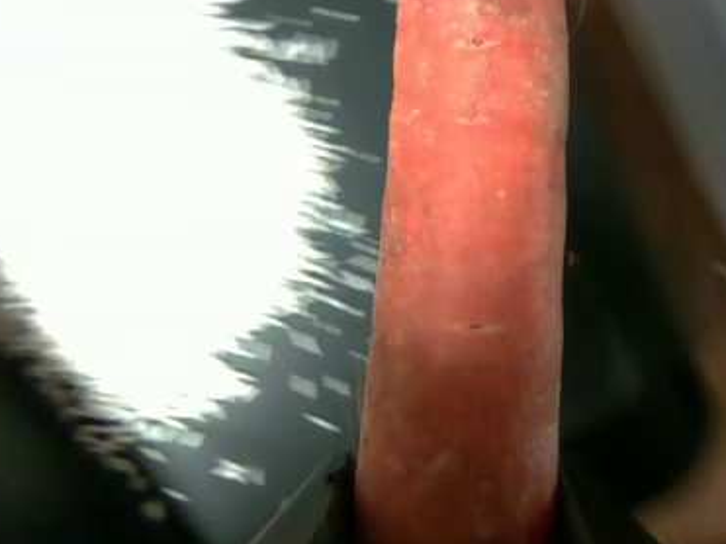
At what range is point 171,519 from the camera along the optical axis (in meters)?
0.221

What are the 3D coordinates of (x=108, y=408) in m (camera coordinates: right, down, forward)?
(-0.078, 0.042, 0.210)

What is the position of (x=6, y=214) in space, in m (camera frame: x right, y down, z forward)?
(-0.100, -0.017, 0.194)

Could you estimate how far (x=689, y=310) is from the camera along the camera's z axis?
199 mm

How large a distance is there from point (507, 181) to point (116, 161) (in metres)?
0.142

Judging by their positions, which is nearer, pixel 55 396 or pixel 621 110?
pixel 621 110

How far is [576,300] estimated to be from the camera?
0.195 meters

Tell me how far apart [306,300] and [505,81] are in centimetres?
12.8

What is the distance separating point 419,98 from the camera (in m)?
0.083

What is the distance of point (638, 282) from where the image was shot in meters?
0.195

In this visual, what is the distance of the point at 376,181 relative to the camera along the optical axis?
18.8 centimetres

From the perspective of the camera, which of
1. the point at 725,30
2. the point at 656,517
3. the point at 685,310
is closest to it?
the point at 725,30

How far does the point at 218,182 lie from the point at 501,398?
134 mm

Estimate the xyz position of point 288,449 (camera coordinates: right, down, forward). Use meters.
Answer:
(-0.023, 0.058, 0.213)

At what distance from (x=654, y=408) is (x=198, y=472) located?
150 mm

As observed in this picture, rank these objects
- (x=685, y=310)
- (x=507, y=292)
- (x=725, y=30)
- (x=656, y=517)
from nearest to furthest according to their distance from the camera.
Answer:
(x=507, y=292) < (x=725, y=30) < (x=685, y=310) < (x=656, y=517)

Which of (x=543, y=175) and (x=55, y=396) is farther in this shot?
(x=55, y=396)

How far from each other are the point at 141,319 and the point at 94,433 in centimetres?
4.2

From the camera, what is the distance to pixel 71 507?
20.6cm

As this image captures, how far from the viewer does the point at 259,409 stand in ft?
0.686

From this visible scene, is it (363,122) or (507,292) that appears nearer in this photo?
(507,292)

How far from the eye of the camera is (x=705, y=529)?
22.1 centimetres

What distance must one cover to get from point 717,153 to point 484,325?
0.150 metres
